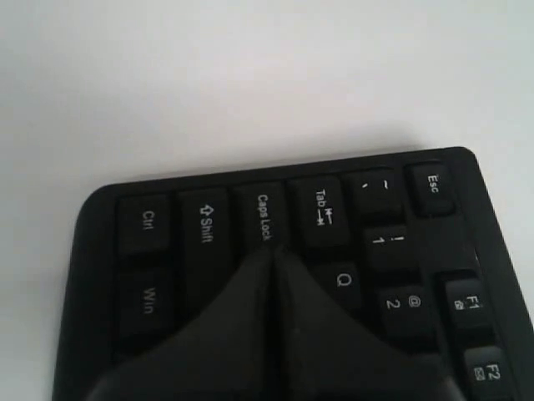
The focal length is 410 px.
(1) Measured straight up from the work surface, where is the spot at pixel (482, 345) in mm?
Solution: 15 mm
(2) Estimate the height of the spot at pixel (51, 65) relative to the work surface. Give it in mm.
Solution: 0 mm
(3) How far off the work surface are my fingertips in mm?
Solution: 18 mm
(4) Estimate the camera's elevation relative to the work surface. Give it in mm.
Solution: 142 mm
